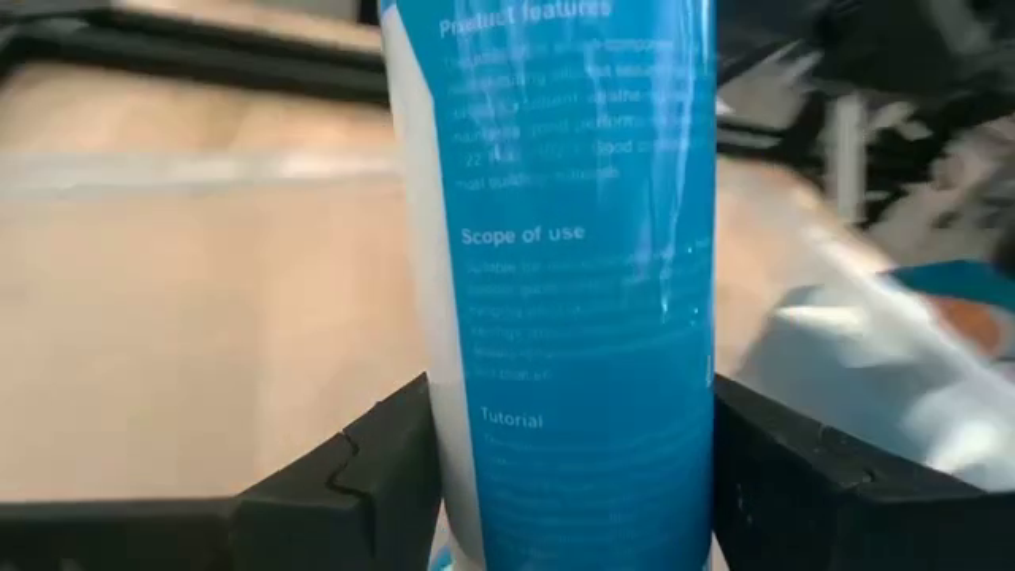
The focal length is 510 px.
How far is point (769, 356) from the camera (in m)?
0.296
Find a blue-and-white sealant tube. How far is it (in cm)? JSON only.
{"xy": [555, 89], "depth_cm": 6.4}
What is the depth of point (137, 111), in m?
0.328
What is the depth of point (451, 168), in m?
0.071
